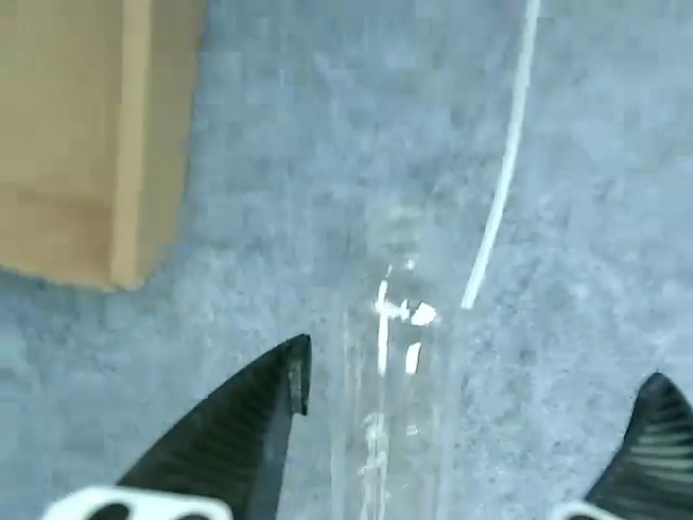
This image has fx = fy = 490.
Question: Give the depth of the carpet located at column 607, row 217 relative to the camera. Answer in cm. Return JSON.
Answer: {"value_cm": 16}

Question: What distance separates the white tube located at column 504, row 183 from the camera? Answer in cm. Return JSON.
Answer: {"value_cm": 15}

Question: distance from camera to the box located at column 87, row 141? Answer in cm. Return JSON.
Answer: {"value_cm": 15}

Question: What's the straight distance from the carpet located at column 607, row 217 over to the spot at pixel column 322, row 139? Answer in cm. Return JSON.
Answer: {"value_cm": 9}

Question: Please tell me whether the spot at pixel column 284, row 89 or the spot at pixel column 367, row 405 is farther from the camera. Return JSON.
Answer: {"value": "spot at pixel column 367, row 405"}

